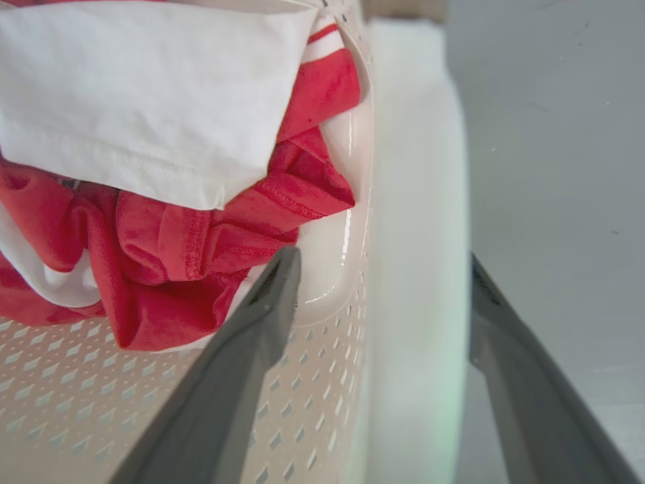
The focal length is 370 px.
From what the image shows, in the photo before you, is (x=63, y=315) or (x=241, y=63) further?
(x=63, y=315)

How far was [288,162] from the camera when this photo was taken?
198 millimetres

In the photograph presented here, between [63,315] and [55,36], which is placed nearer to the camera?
[55,36]

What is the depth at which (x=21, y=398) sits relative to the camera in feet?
0.675

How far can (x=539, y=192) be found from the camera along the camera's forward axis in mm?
185

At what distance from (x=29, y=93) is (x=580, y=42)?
245 mm

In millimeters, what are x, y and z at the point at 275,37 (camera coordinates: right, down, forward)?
(-22, -94, 171)

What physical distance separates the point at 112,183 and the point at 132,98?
0.126 ft

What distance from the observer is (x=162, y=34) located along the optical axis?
16.4cm

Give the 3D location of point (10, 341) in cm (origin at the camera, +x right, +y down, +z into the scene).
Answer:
(-18.7, 6.0, 23.9)

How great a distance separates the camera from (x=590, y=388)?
204 millimetres

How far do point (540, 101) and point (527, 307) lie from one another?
11.5cm

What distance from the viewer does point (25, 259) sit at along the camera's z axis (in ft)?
0.633

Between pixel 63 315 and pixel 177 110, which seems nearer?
pixel 177 110

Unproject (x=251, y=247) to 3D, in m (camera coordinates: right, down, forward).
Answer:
(-0.038, 0.003, 0.207)

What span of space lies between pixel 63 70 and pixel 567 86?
0.228m

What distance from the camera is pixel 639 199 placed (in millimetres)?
173

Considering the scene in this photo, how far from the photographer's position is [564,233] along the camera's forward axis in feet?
0.618

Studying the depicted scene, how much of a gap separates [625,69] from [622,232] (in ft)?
0.272

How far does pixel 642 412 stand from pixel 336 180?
0.224m

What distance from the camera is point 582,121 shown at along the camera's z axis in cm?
16.8
